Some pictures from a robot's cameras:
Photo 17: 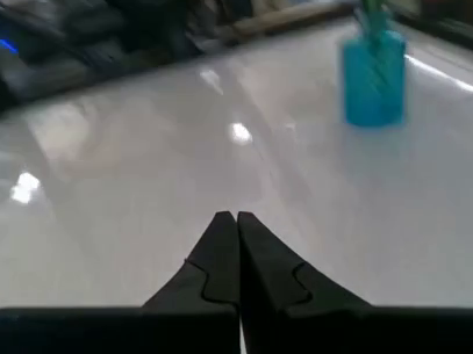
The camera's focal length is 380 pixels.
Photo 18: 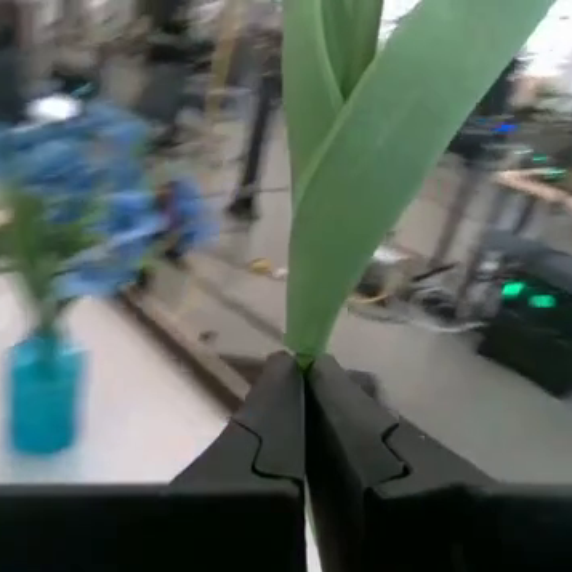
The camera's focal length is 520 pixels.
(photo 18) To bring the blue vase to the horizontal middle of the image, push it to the right.
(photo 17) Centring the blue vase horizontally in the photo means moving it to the left.
